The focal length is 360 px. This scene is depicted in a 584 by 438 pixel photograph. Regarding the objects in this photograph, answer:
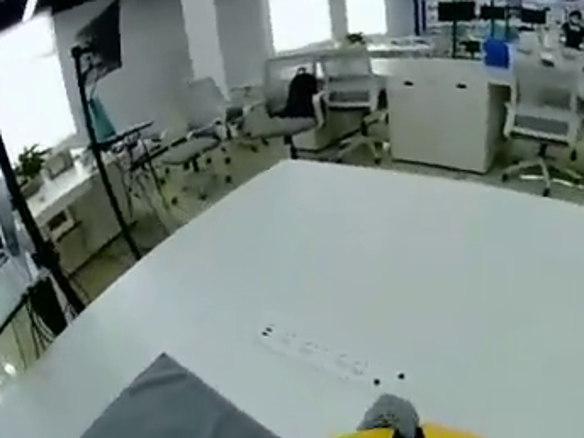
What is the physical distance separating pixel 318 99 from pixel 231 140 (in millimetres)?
1343

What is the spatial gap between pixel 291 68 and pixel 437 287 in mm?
2705

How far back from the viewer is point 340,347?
19.47 inches

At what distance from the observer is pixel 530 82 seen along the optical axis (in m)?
1.832

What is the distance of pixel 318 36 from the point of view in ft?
18.862

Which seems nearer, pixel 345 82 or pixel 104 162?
pixel 104 162

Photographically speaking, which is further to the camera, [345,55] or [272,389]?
[345,55]

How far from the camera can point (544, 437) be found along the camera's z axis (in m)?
0.279

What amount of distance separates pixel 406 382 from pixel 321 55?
9.041 feet

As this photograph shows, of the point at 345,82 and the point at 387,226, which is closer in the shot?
the point at 387,226

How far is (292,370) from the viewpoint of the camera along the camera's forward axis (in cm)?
47.8

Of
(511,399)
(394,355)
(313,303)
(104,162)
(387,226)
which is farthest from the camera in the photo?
(104,162)

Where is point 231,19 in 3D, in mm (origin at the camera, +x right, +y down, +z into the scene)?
(-917, -2472, 4002)

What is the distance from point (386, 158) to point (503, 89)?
1122 millimetres

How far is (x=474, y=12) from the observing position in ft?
13.905

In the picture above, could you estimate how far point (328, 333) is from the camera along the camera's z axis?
52.3 cm

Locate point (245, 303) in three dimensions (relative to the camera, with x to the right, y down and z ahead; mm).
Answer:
(-87, 146, 633)

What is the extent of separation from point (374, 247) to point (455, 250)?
15.7 cm

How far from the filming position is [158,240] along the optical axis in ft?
8.676

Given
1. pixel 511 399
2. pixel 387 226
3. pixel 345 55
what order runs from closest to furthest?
pixel 511 399, pixel 387 226, pixel 345 55

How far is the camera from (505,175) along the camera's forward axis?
224.5 cm

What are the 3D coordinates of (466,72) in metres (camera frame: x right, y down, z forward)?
(1.233, -1.173, 2.365)

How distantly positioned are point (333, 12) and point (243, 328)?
6.620 m
